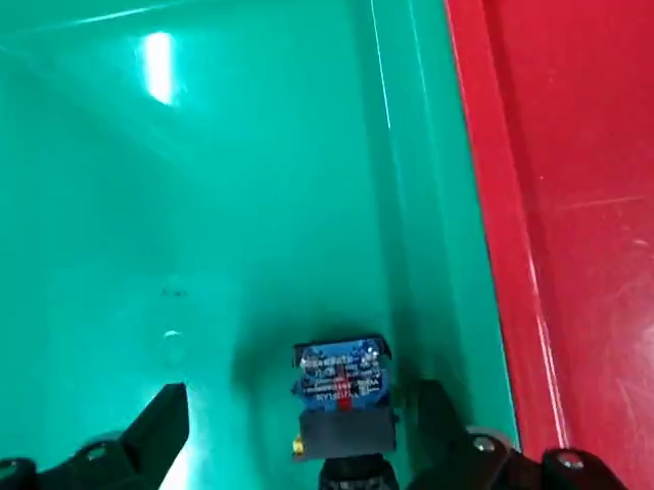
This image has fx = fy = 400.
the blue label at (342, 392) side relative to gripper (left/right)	right
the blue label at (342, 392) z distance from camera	0.140 m
